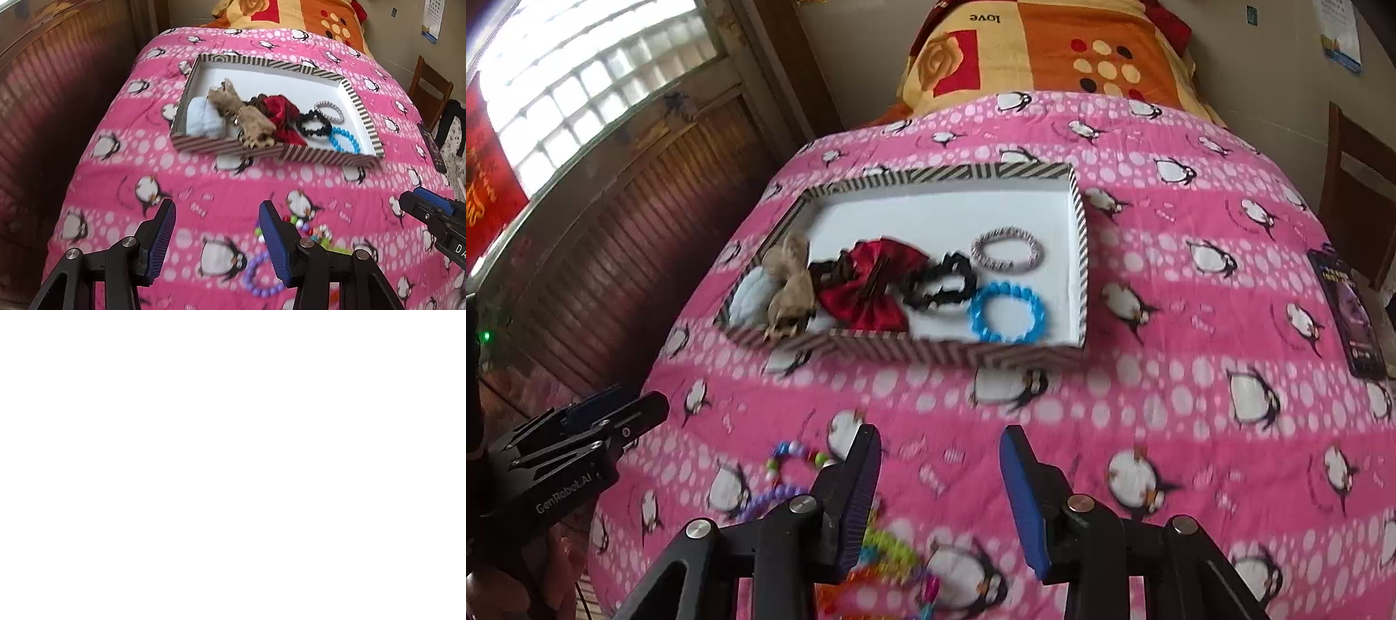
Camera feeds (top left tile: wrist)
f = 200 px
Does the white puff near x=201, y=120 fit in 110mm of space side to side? yes
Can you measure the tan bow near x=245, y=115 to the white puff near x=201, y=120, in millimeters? 55mm
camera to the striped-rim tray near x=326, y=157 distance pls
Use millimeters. 246mm
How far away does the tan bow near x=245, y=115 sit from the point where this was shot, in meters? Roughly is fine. 0.25m
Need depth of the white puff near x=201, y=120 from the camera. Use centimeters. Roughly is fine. 25cm
